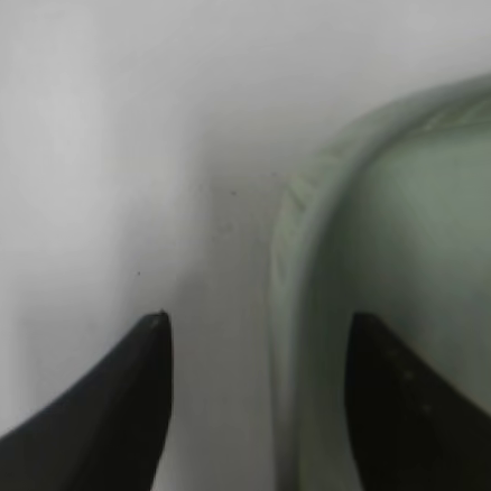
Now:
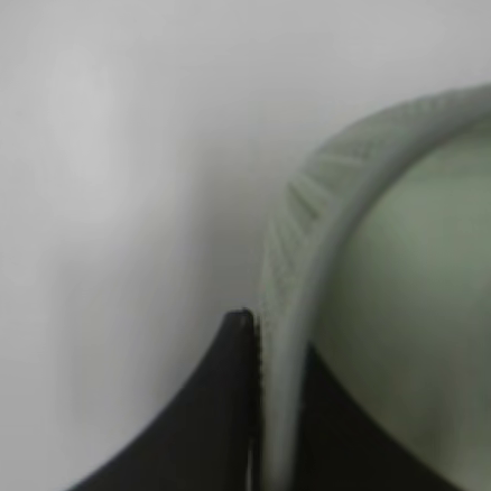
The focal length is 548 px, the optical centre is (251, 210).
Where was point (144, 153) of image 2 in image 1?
[138, 198]
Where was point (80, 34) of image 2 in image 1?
[54, 51]
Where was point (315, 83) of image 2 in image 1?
[355, 106]
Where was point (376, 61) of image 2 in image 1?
[433, 75]
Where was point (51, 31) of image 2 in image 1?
[17, 49]
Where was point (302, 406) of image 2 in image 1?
on the gripper
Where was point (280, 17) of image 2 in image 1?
[310, 23]
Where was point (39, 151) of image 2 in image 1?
[7, 200]
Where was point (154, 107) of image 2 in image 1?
[150, 141]
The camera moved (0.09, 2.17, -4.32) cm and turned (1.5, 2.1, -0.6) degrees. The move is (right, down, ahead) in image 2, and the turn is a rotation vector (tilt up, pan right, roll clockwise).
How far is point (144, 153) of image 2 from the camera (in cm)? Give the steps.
Same point in image 1: (138, 198)
Lens distortion: small
Corrected for the turn = (138, 198) rotated by (-1.5, -2.1, 0.6) degrees = (117, 211)
Parallax in y = 211 - 153 = 58 px
Pixels from centre = 211 - 210 = 1 px
Depth = (focal length · move down - pixels from centre · move ahead) / parallax = (548 · 2.17 - 1 · (-4.32)) / 58 = (1189.16 - (-4.32)) / 58 = 1193.48 / 58 = 20.6 cm
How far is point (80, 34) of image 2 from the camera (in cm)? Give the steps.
Same point in image 1: (54, 51)
Lens distortion: small
Corrected for the turn = (54, 51) rotated by (-1.5, -2.1, 0.6) degrees = (34, 62)
Parallax in x = 34 - 80 = -46 px
Pixels from centre = 34 - 251 = -217 px
Depth = (focal length · move right - pixels from centre · move ahead) / parallax = (548 · 0.09 - (-217) · (-4.32)) / (-46) = (49.32 - 937.44) / (-46) = -888.12 / (-46) = 19.3 cm
